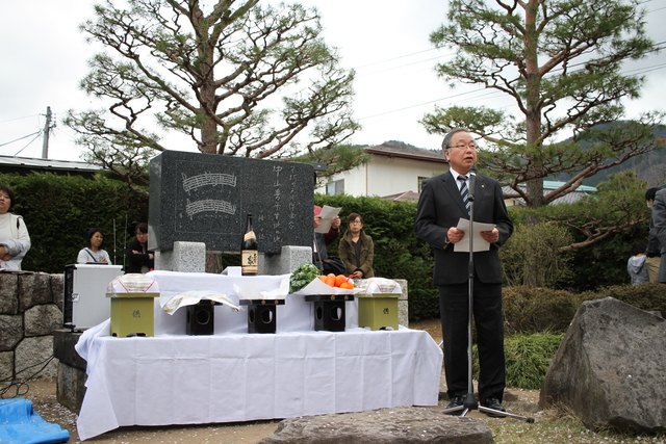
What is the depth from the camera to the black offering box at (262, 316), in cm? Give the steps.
Opposite edges: (239, 303), (284, 303)
Actual size across the view ≈ 29.0 cm
Size in the image = 284 − 239 = 45 px
Focal length ≈ 630 px
Depth = focal length × actual size ÷ size in the image = 630 × 29.0 ÷ 45 = 406.0 cm
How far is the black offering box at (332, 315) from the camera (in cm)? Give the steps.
Opposite edges: (304, 298), (354, 298)
Actual size across the view ≈ 33.2 cm
Size in the image = 354 − 304 = 50 px
Depth = focal length × actual size ÷ size in the image = 630 × 33.2 ÷ 50 = 418.3 cm
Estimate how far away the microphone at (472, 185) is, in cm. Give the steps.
Opposite edges: (472, 165), (472, 201)
Actual size across the view ≈ 21.2 cm
Size in the image = 201 − 165 = 36 px
Depth = focal length × actual size ÷ size in the image = 630 × 21.2 ÷ 36 = 371.0 cm
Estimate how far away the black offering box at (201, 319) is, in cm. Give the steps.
Opposite edges: (201, 299), (201, 335)
Actual size across the view ≈ 22.0 cm
Size in the image = 335 − 299 = 36 px
Depth = focal length × actual size ÷ size in the image = 630 × 22.0 ÷ 36 = 385.0 cm
